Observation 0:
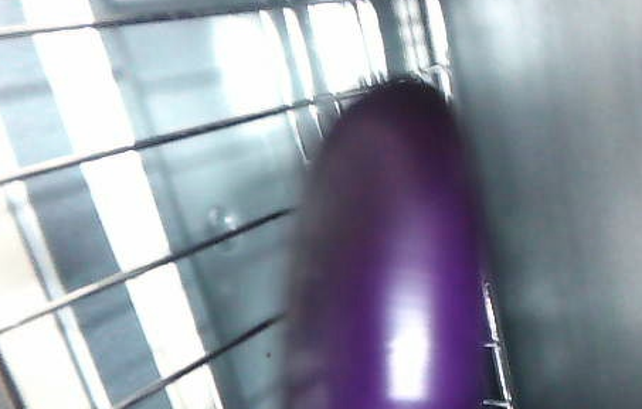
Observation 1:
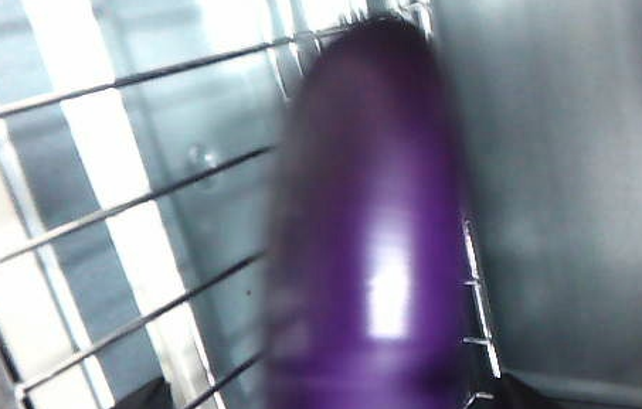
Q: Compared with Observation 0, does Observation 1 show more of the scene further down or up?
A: down
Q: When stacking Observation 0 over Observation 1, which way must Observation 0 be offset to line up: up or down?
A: up
